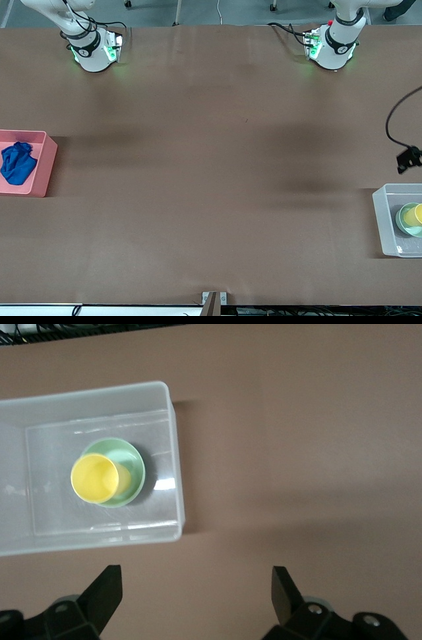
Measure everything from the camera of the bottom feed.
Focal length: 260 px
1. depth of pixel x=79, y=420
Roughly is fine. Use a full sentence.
Seen from the camera, pixel x=79, y=420 lies at a depth of 484 mm.
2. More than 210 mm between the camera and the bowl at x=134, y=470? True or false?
true
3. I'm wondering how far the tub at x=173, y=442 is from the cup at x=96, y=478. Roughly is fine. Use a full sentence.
The vector from the cup at x=96, y=478 to the tub at x=173, y=442 has a length of 158 mm.
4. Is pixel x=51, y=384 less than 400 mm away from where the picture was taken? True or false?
false
